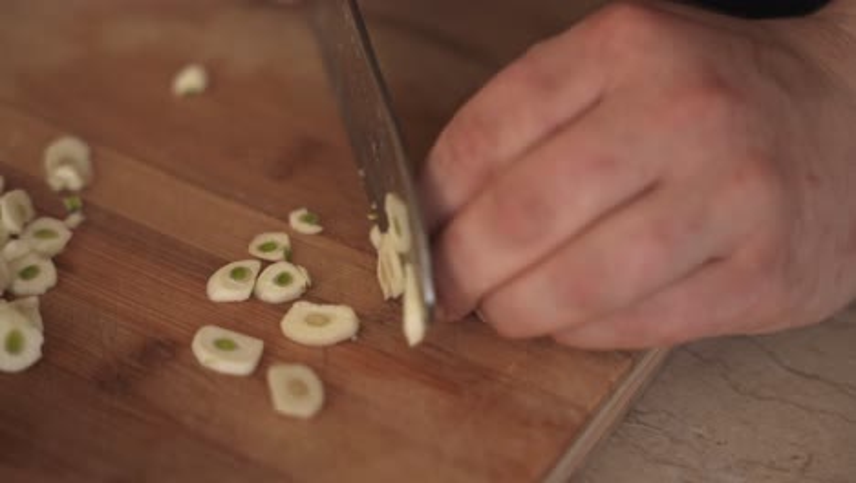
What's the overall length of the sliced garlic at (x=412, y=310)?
0.017 m
